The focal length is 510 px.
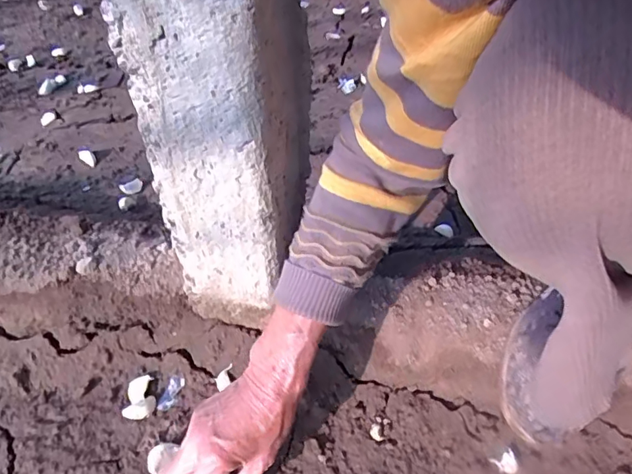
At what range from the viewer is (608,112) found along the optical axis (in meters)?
0.176

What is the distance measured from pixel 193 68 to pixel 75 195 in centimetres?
60.2

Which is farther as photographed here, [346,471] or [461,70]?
[346,471]

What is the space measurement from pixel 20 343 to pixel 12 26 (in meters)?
1.203

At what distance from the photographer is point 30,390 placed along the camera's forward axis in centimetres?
58.7

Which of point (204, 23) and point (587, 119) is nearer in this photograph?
point (587, 119)

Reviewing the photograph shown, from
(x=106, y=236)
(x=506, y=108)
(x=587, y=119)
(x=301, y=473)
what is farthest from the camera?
(x=106, y=236)

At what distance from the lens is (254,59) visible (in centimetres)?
34.4

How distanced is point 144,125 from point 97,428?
0.335m

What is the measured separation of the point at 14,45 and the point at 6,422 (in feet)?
3.807

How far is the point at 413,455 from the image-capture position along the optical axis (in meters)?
0.509

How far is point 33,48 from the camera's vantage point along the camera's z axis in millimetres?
1331

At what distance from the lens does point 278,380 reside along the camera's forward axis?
0.423m

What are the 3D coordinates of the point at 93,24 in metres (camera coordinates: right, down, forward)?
(-0.612, -0.583, 1.406)

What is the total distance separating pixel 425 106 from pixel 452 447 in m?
0.362

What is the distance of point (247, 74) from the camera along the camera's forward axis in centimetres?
34.8

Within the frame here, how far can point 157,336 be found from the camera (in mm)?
587

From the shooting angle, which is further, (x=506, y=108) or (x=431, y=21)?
(x=431, y=21)

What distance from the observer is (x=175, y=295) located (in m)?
0.587

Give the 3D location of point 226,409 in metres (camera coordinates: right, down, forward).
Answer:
(-0.073, 0.142, 0.420)

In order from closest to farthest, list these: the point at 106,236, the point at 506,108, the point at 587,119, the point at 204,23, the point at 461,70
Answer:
the point at 587,119, the point at 506,108, the point at 461,70, the point at 204,23, the point at 106,236

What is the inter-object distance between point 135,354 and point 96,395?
5.9 centimetres

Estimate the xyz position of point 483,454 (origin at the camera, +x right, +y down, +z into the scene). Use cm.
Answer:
(16.7, 21.6, 50.9)
